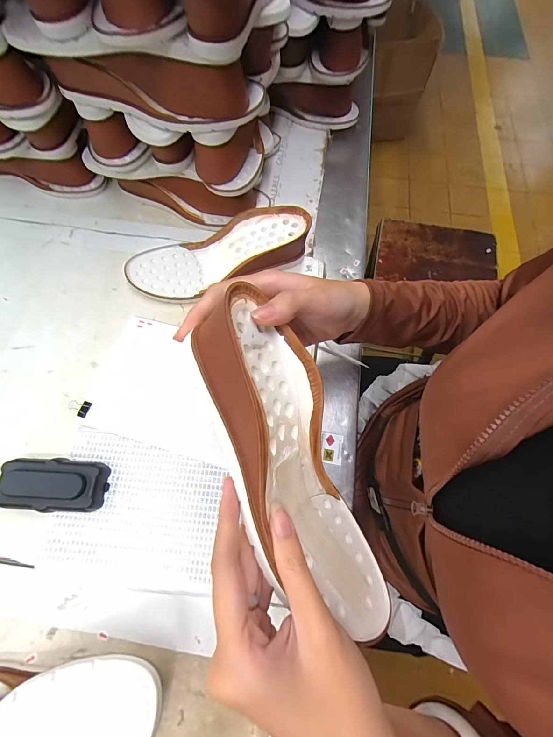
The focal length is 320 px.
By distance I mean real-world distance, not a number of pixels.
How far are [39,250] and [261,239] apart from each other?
330mm

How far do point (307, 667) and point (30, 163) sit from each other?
688 mm

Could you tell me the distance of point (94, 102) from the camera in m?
0.373

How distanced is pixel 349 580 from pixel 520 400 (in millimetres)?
168

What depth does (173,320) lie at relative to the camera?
423mm

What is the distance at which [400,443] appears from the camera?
0.346 metres

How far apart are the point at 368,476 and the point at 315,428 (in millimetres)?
215

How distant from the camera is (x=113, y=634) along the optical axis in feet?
0.997

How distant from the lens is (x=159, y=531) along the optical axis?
0.332 metres

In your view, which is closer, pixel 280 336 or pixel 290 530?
pixel 290 530

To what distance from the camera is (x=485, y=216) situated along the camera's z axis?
1563 millimetres

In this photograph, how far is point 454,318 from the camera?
337 mm

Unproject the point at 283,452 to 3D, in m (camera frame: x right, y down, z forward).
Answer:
(0.005, 0.058, 0.218)

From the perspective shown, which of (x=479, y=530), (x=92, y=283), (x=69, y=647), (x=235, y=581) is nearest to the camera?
(x=235, y=581)

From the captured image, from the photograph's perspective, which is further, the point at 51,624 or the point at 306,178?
the point at 306,178

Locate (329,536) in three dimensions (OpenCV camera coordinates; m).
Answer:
(0.040, 0.127, 0.238)

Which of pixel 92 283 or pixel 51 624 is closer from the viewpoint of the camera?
pixel 51 624

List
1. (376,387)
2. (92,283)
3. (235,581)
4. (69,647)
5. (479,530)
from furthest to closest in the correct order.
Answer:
(376,387) → (92,283) → (69,647) → (479,530) → (235,581)

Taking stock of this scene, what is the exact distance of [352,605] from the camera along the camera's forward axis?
0.217 metres

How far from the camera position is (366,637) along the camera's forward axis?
8.13 inches

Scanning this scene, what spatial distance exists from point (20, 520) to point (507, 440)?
0.443 meters

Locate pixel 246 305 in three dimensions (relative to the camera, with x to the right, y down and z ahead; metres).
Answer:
(-0.021, -0.044, 0.222)

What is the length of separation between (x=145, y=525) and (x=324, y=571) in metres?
0.210
